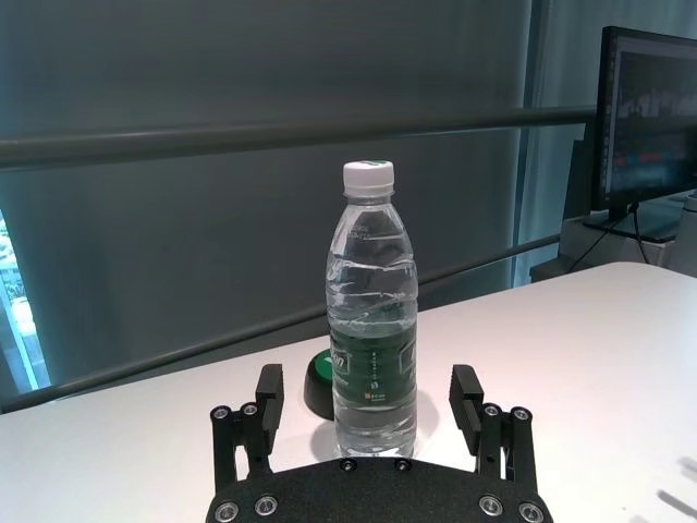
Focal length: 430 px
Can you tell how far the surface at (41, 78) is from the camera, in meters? Looks like 0.698 meters.
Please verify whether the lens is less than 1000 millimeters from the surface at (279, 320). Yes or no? Yes.
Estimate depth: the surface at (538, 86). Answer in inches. Maybe 50.9 inches.
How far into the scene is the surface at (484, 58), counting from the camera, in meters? I'd say 1.154 meters.
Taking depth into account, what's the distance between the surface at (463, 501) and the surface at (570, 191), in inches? Around 52.0 inches, point to point.
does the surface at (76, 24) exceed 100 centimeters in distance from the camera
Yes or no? No.
